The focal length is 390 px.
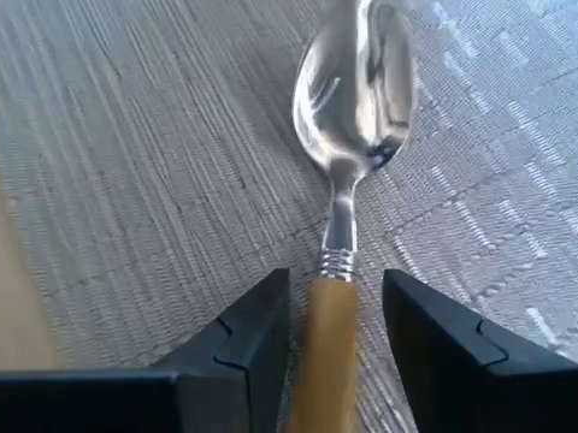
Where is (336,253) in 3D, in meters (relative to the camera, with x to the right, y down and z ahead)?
(0.014, 0.011, 0.112)

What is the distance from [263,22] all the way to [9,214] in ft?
0.367

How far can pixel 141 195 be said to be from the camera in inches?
4.83

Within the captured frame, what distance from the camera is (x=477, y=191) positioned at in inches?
5.27

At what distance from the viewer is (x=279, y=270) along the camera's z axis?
0.345 feet

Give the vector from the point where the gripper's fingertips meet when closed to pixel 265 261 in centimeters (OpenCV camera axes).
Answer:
(-2.2, -0.5, 1.1)

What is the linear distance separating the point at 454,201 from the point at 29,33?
6.34 inches

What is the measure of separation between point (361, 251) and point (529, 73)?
0.107m

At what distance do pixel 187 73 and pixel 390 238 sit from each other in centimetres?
9.2

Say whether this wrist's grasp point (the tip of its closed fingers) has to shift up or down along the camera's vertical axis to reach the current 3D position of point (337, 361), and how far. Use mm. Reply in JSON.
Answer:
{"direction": "down", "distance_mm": 19}

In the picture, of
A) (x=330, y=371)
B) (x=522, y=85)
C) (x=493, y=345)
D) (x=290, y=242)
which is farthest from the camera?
(x=522, y=85)

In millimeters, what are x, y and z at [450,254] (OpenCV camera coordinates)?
(53, 12, 125)

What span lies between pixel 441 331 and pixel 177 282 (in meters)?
0.074

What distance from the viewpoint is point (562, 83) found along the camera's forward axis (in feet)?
0.501

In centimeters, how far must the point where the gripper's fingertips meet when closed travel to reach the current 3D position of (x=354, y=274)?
0.6

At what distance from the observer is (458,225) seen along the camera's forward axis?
0.129 metres

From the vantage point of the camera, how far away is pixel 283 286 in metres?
0.093

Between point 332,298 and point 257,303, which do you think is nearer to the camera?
point 257,303

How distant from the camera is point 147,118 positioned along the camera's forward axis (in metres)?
0.133

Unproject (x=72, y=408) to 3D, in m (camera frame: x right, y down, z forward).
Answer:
(-0.019, 0.017, 0.036)

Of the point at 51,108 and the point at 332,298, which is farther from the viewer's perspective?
the point at 51,108

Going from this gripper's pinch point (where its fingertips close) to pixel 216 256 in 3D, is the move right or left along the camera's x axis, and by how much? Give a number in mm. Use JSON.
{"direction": "left", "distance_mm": 36}

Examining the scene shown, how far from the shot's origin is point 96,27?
145 mm

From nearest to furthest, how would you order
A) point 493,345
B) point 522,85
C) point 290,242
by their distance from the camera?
point 493,345 < point 290,242 < point 522,85

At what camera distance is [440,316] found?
0.074 meters

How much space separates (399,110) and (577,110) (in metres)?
0.081
